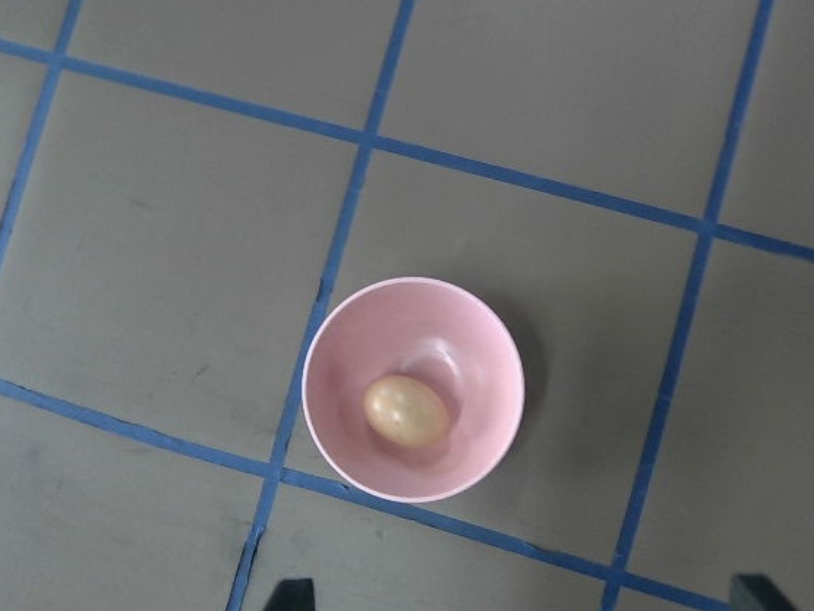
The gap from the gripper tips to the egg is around 0.27 meters.
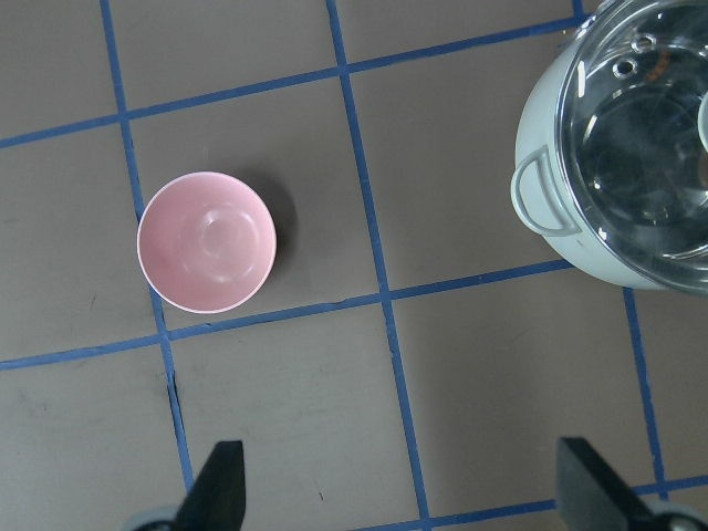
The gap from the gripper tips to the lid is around 0.43 meters.
